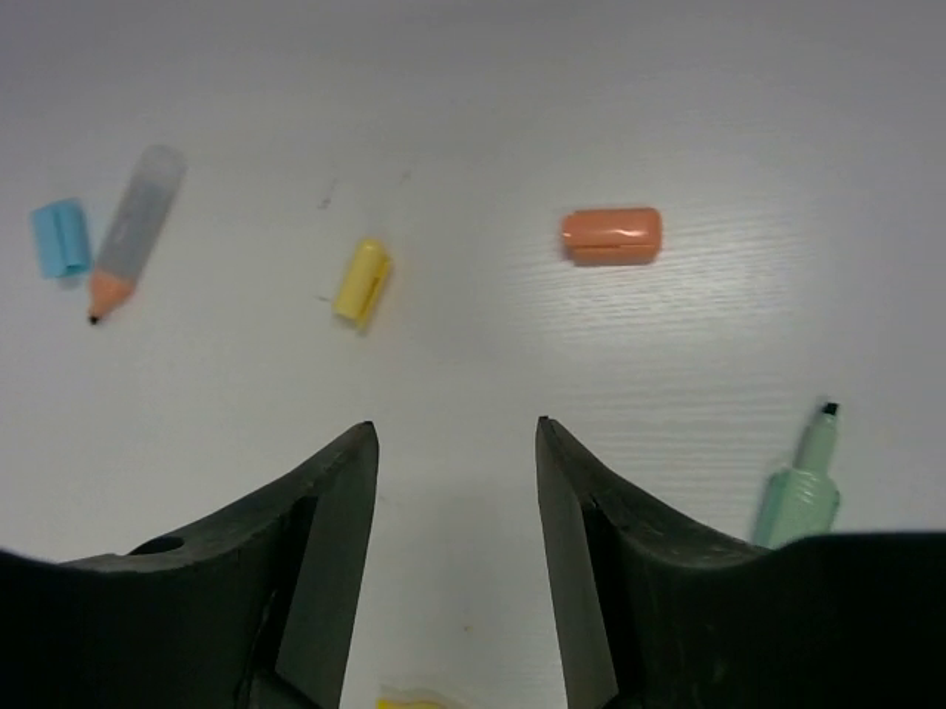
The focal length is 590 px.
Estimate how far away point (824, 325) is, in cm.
25.6
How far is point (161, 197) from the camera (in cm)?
31.8
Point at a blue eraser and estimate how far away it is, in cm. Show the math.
Location: (61, 235)
Edge pixels: (55, 203), (66, 276)
Apparent size = √((66 − 55)² + (276 − 203)²) = 74 px
Real size ≈ 4.1 cm
Depth = focal length × real size / apparent size = 590 × 4.1 / 74 = 32.7 cm
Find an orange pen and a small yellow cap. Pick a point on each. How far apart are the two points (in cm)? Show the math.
Orange pen: pixel (136, 225), depth ≈ 31.8 cm
Small yellow cap: pixel (370, 266), depth ≈ 27.8 cm
Difference in the image plane ≈ 13.9 cm
Depth difference = 31.8 − 27.8 = 4.0 cm
Distance = √(difference in the image plane² + depth difference²) = √(13.9² + 4.0²) = 14.5 cm
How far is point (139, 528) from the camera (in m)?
0.31
